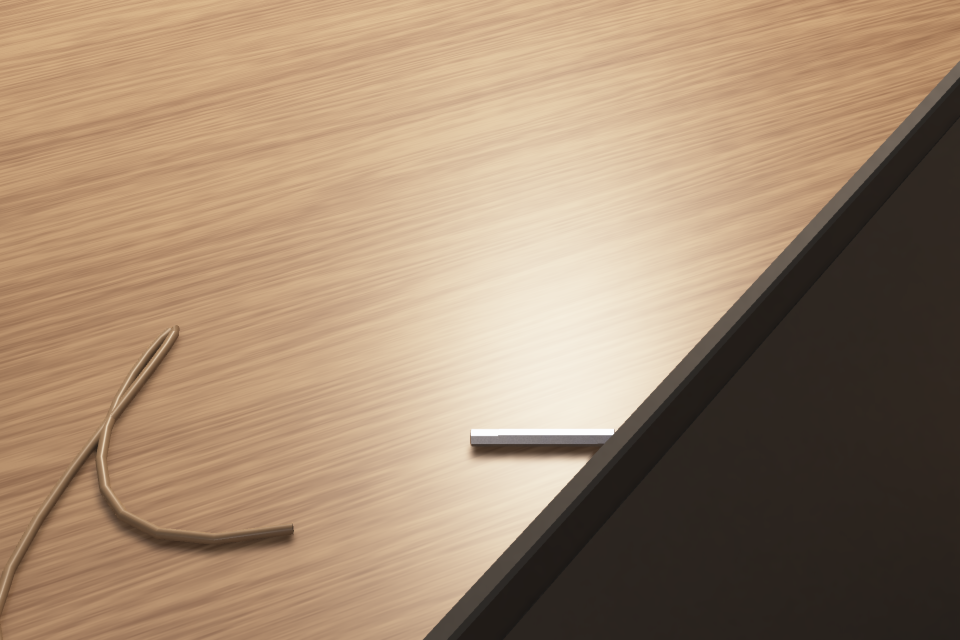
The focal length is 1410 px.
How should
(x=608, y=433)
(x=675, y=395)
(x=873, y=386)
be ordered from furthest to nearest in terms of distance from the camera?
1. (x=608, y=433)
2. (x=873, y=386)
3. (x=675, y=395)

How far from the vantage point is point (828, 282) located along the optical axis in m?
0.37

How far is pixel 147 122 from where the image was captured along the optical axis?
0.83 meters

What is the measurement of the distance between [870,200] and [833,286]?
0.03 m

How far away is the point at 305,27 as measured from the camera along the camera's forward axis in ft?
3.03

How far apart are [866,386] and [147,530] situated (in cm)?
30.3

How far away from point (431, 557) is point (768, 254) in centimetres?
24.9

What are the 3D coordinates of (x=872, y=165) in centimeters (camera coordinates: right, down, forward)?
(11.1, -4.4, 40.0)

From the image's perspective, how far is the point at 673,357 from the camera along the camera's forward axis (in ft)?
2.08

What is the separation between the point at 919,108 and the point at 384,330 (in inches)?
11.93

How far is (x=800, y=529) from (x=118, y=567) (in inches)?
11.72

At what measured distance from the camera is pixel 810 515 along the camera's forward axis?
362mm

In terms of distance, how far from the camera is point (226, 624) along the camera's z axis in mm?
526

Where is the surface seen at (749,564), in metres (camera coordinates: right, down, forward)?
(0.065, 0.059, 0.342)

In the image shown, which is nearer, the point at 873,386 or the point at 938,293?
the point at 873,386

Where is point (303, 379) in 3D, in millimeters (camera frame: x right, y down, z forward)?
(-79, 27, 637)

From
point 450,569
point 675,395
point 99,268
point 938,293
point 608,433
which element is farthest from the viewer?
point 99,268

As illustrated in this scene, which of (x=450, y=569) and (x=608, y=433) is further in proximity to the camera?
(x=608, y=433)

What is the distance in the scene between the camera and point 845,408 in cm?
37.6

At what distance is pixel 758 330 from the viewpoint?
13.79 inches

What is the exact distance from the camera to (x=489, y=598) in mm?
281

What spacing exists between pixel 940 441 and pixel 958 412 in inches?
0.56

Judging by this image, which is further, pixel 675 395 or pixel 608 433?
pixel 608 433
